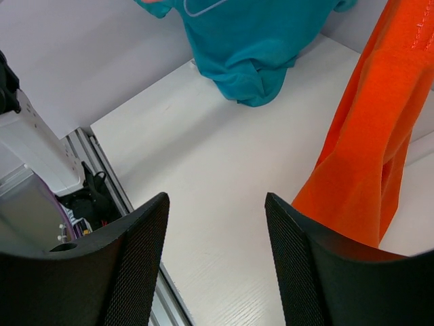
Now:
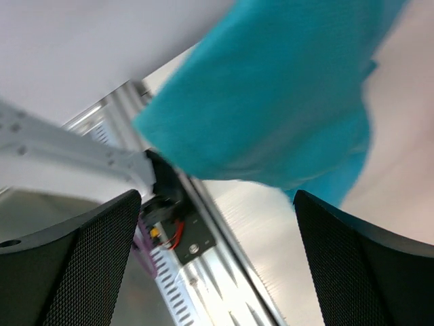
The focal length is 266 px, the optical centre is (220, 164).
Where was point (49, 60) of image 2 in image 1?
hidden
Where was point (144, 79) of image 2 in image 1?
[91, 125]
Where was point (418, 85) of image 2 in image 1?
[273, 117]
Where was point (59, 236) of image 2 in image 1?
on the gripper
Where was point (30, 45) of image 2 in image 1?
hidden
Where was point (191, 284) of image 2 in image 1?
hidden
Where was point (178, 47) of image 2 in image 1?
[118, 102]
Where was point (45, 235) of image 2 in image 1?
on the gripper
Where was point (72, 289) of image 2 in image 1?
on the gripper
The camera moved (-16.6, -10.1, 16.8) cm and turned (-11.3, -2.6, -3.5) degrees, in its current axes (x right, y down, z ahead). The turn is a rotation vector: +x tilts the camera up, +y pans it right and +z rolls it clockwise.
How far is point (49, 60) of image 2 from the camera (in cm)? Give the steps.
Same point in image 1: hidden, so can't triangulate
Depth ≈ 47.0 cm
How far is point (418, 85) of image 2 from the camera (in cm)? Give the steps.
Same point in image 1: (273, 117)
Lens distortion: small
Without the rotation = (273, 117) rotated by (11.3, 2.6, 3.5) degrees = (294, 63)
Shift in x = 294 - 418 = -124 px
Pixels from centre = 294 - 220 = 74 px
Depth = (focal length * move right - pixels from centre * move ahead) / shift = (266 * (-16.6) - 74 * 16.8) / (-124) = (-4415.6 - 1243.2) / (-124) = -5658.8 / (-124) = 45.6 cm
